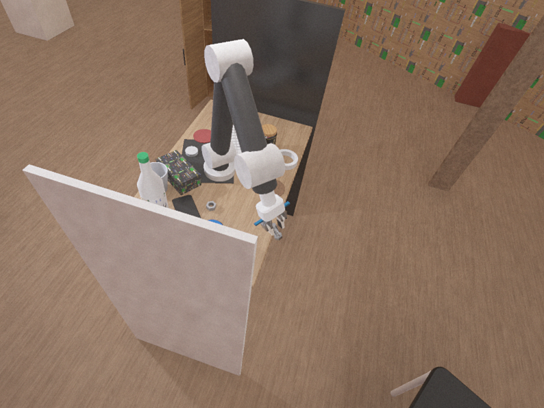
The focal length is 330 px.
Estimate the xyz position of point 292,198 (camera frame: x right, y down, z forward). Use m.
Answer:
(0.134, -0.038, 2.109)

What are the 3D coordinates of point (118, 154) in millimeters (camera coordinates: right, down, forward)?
(-1142, -370, 2446)

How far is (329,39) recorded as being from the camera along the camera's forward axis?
133.9cm

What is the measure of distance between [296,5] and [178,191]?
2.810ft

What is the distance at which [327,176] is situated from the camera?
2.527 m

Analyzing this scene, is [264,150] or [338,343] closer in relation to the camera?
[264,150]

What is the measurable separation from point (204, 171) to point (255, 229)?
332 millimetres

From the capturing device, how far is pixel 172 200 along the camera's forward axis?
1.204m

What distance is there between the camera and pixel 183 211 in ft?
3.864

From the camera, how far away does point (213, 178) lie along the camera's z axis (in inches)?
50.43

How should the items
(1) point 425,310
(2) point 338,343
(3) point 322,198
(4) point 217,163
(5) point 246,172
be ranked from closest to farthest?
(5) point 246,172 < (4) point 217,163 < (2) point 338,343 < (1) point 425,310 < (3) point 322,198

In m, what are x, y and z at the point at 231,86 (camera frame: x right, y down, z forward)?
(-0.106, -0.310, 0.867)

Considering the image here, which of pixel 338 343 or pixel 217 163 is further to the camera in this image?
pixel 338 343

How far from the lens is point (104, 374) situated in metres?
1.534

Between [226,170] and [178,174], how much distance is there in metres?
0.183

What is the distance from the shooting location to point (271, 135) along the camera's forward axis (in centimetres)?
134.7

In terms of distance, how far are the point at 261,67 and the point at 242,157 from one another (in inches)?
33.93

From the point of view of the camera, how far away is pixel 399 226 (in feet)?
7.494

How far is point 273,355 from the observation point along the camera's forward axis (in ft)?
5.452

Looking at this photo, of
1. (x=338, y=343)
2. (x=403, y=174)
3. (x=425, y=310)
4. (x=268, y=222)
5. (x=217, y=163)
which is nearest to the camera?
(x=268, y=222)

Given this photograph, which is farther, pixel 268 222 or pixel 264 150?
pixel 268 222

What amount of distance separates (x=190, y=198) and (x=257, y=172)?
0.478m

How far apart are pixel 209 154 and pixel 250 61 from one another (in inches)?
15.96
